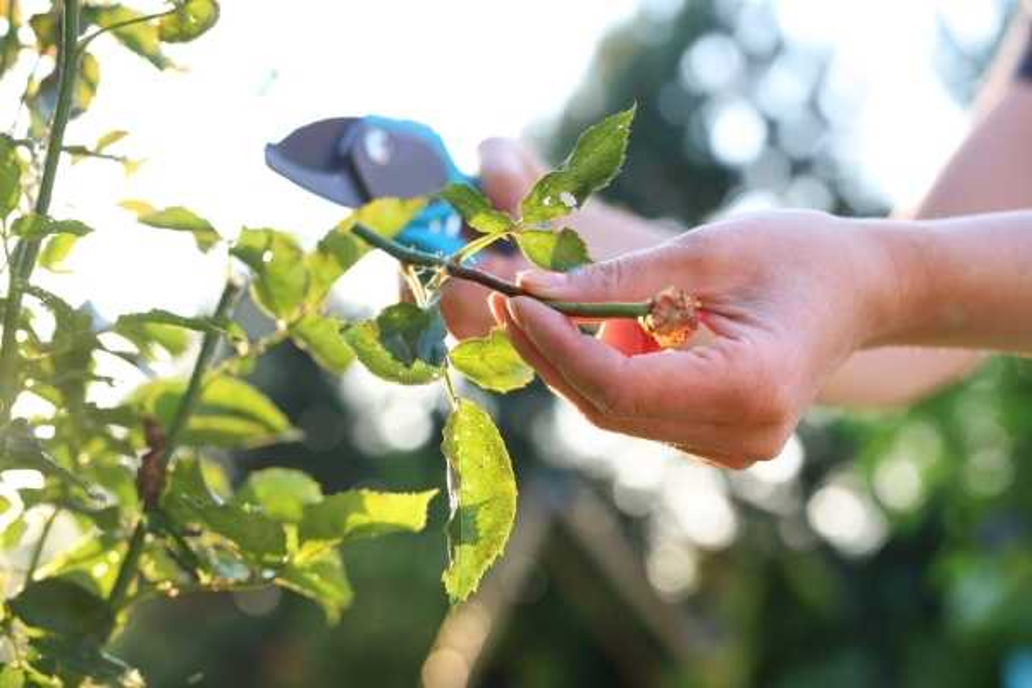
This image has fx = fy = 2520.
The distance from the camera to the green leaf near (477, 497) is 81.7 centimetres.
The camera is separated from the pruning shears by 107.6 centimetres.
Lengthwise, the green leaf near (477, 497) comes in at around 6.1 centimetres.
